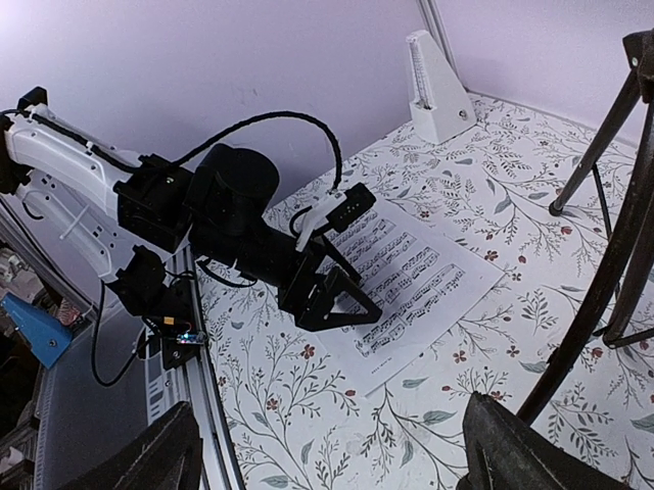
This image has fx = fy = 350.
Prompt: depth of the point at x=194, y=429
In inches, please. Tell me briefly.
Response: Depth: 3.7 inches.

Prompt: Could you work out the distance between the point at x=424, y=124 and the point at x=194, y=429? In inches, please. Tell me briefly.
Response: 24.4 inches or so.

Prompt: i need the depth for the point at x=97, y=357
In inches, please. Tell me briefly.
Response: About 22.7 inches from the camera.

Prompt: What depth would a depth sensor at the camera report for the point at x=375, y=400? In inches, please. Tell me briefly.
Response: Close to 12.9 inches.

Prompt: From the camera, how far is the point at x=305, y=407? In inches, please. Answer in a sentence.
Response: It's 13.9 inches away.

Prompt: How much distance separates the camera from the point at x=608, y=119? In inches, please. Tell me briefly.
Response: Somewhere near 6.8 inches.

